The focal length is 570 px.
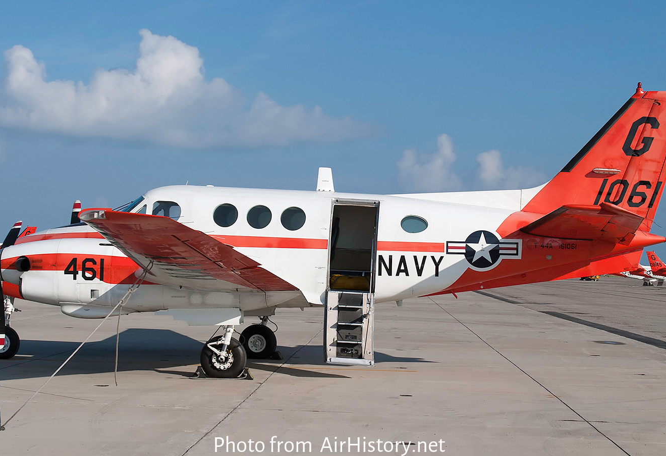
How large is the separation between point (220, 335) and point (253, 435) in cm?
375

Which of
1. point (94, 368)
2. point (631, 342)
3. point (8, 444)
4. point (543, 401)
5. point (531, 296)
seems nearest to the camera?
point (8, 444)

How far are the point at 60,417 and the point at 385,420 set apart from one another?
414 cm

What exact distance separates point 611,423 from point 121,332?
41.9 ft

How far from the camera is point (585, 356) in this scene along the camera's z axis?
44.1 feet

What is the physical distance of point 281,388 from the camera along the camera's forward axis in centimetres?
926

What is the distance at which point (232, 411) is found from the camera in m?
7.64

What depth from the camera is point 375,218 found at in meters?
10.7

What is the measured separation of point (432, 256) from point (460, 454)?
194 inches

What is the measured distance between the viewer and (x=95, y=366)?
35.3 ft

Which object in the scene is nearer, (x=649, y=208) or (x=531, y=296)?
(x=649, y=208)

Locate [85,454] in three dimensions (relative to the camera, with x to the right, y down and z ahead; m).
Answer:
(-2.53, 2.31, 5.80)

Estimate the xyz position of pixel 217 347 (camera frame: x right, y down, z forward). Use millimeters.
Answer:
(-2001, 2077, 9901)

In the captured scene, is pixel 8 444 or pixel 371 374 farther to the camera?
pixel 371 374

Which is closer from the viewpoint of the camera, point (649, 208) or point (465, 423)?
point (465, 423)

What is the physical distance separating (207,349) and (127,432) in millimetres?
3343

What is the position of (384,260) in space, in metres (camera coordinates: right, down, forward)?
(0.95, 0.60, 10.60)

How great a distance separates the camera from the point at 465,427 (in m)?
7.19

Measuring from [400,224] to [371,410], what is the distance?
3.82 m

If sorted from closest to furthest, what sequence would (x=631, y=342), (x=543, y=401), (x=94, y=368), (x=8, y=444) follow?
(x=8, y=444), (x=543, y=401), (x=94, y=368), (x=631, y=342)

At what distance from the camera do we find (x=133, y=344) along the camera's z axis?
45.2ft

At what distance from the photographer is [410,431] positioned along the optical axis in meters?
7.00

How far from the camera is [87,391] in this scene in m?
8.66
